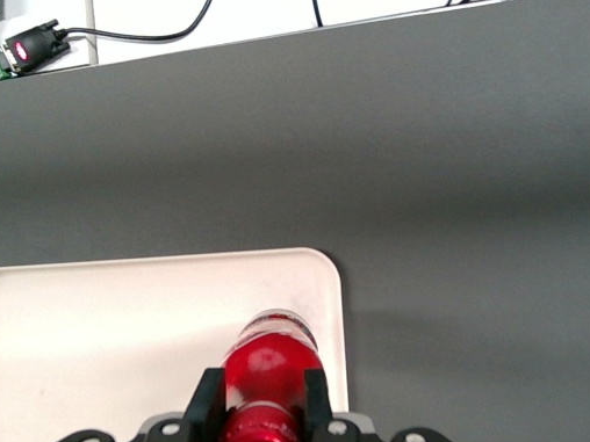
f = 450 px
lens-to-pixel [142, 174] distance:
436 millimeters
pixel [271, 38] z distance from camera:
434 millimeters
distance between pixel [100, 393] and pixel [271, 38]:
379 millimeters
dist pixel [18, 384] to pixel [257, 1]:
445 millimeters
